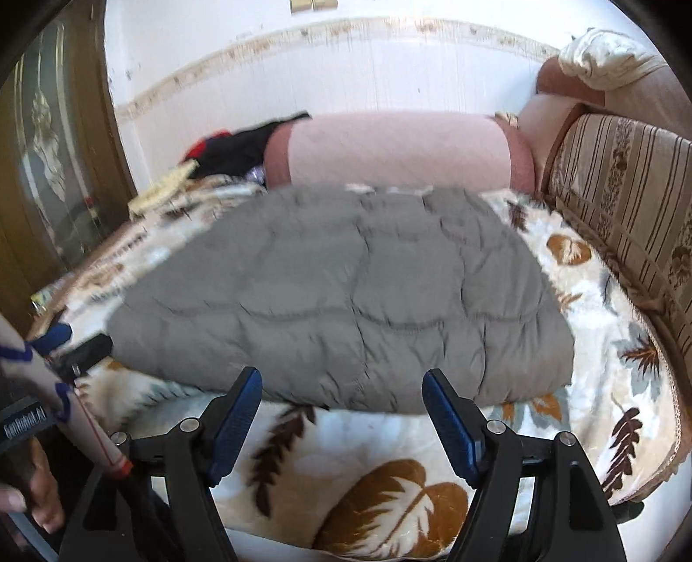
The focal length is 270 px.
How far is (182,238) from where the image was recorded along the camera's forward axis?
0.513 metres

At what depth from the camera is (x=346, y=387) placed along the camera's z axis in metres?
0.198

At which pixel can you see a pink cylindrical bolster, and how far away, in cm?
[399,151], 66.0 cm

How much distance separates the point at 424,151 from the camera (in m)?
0.649

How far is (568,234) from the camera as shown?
448 millimetres

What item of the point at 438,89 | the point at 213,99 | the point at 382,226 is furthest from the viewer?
the point at 213,99

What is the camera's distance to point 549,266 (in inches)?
13.81

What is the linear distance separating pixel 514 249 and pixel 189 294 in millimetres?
351

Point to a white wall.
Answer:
(347, 63)

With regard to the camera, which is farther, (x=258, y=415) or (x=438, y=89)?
(x=438, y=89)

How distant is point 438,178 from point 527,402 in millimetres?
623

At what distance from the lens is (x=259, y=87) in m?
0.816

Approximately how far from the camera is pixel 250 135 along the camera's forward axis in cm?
83.0

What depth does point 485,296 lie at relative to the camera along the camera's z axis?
8.55 inches

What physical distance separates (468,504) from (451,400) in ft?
0.539

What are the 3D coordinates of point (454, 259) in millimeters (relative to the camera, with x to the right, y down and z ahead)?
(106, -23, 249)

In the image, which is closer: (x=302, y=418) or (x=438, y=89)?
(x=302, y=418)

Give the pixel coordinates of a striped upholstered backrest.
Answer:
[631, 195]

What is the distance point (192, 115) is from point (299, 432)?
128.1 cm

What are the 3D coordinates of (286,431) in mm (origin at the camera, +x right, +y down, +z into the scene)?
(-54, 136, 213)
